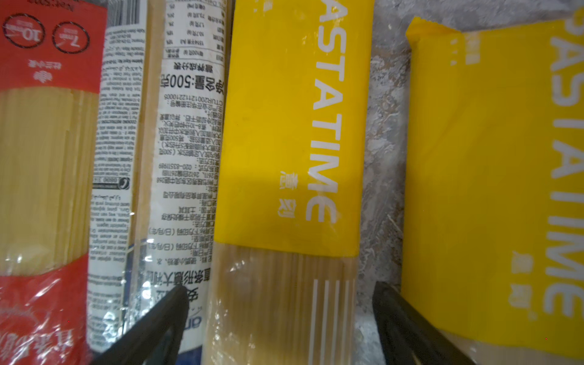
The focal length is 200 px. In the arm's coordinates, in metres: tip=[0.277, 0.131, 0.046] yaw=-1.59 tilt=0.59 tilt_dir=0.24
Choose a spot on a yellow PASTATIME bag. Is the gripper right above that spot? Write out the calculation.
Yellow PASTATIME bag: pixel (493, 278)
Where the gripper would land: (279, 286)
Error right in the image ≈ 0.097 m
Error up in the image ≈ 0.009 m
Image right, in the arm's axes = (cos(yaw), sin(yaw)) = (cos(-1.59), sin(-1.59)) = (-0.019, -1.000)
Image up, in the arm's axes = (-sin(yaw), cos(yaw)) = (1.000, -0.019)
Move = error right × image right + error up × image up = 0.097 × (-0.019, -1.000) + 0.009 × (1.000, -0.019) = (0.007, -0.097) m
Goal = tip + move = (0.277, 0.131) + (0.007, -0.097) = (0.284, 0.034) m
Length of the move = √(0.007² + (-0.097)²) = 0.097 m
Lined up (within 0.02 m)? 0.097 ≥ 0.02, so no
